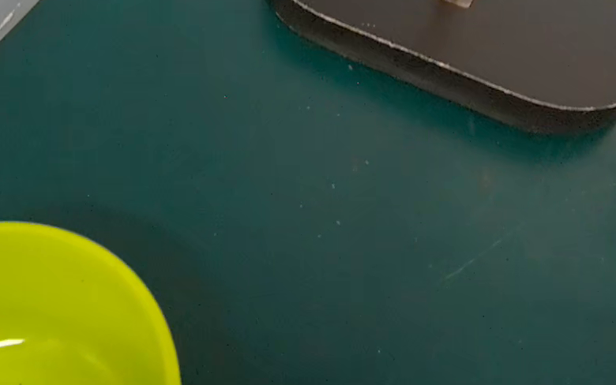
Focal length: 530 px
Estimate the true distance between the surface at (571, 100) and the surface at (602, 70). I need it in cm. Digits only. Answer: 3.0
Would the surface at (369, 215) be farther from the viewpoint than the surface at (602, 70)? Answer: no
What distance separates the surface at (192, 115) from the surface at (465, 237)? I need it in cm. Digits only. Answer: 13.7
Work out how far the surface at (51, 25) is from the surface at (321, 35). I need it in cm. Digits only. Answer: 14.1
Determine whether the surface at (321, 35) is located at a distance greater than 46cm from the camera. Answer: no
